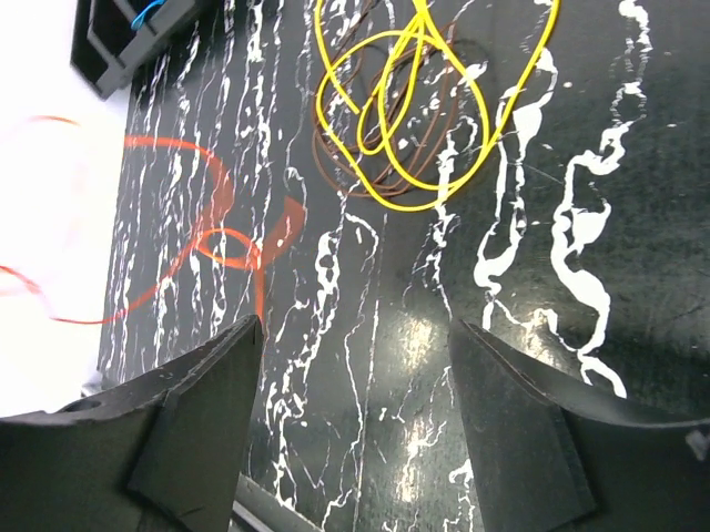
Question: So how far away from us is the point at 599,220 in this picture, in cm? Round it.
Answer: 19

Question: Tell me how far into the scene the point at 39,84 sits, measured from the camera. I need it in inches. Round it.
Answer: 26

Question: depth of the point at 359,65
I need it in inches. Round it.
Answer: 12

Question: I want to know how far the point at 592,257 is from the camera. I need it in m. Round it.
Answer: 0.19

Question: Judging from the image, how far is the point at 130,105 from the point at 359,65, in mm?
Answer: 555

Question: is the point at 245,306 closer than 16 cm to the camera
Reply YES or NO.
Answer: NO

